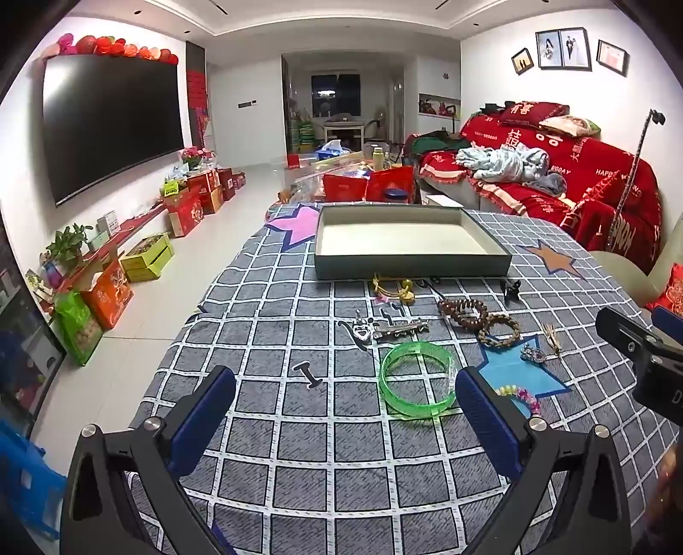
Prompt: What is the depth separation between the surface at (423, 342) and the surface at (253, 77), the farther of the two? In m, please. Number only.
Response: 3.071

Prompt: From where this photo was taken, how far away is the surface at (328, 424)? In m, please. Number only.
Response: 0.188

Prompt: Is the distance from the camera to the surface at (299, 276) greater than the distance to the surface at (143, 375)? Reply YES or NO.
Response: NO.

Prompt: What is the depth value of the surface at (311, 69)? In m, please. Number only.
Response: 4.094

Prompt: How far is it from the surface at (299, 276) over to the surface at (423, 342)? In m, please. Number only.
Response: 0.192

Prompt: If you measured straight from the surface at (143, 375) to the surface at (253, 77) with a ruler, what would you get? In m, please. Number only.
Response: 4.900

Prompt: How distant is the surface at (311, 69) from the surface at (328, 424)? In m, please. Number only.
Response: 6.273

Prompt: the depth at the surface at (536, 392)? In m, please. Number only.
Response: 0.190

